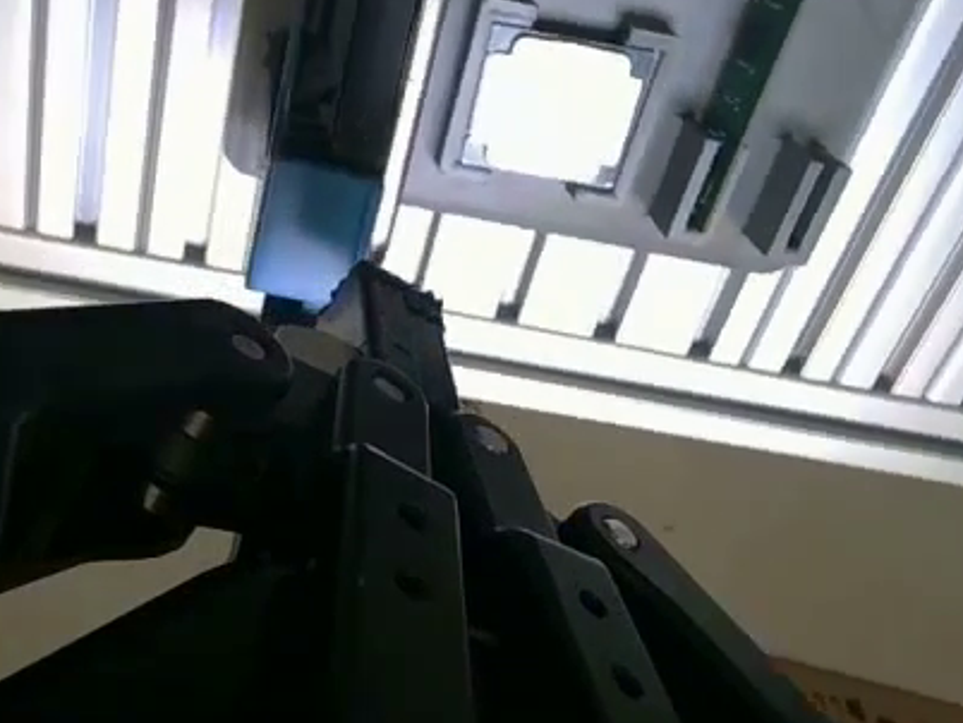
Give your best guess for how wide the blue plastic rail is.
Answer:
~0.8 in
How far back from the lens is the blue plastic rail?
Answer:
~6.7 in
